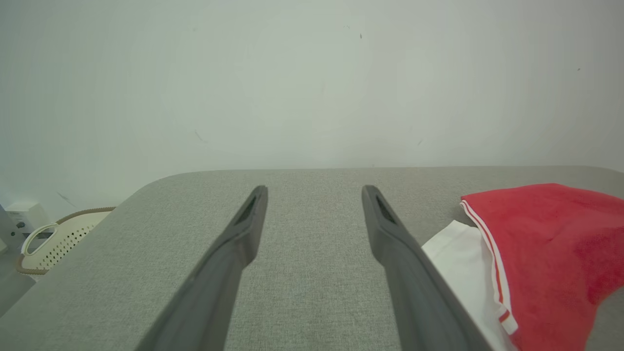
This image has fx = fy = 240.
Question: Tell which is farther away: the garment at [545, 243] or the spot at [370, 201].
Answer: the garment at [545, 243]

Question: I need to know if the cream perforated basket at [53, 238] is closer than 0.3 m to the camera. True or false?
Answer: false

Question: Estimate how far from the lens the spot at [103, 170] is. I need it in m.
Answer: 0.618 m

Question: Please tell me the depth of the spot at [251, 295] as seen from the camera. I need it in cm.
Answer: 21.6 cm

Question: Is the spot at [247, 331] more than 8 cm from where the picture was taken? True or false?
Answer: true

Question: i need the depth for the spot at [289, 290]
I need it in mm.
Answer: 219 mm

